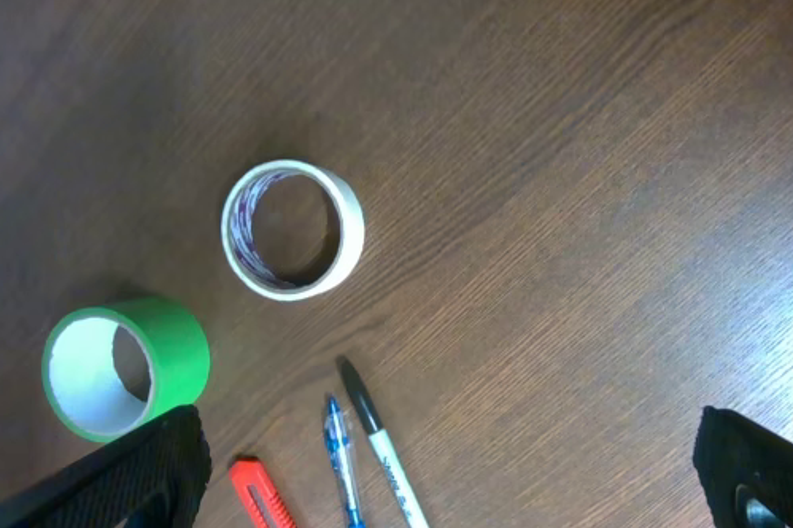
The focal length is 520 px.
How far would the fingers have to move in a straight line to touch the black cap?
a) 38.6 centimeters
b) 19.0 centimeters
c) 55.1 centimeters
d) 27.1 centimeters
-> d) 27.1 centimeters
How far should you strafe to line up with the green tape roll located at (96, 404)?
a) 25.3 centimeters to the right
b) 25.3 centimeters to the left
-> b) 25.3 centimeters to the left
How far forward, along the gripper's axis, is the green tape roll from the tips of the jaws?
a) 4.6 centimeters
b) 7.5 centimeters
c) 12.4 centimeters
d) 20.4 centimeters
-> d) 20.4 centimeters
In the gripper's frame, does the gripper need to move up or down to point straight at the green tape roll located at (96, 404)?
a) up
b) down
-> b) down
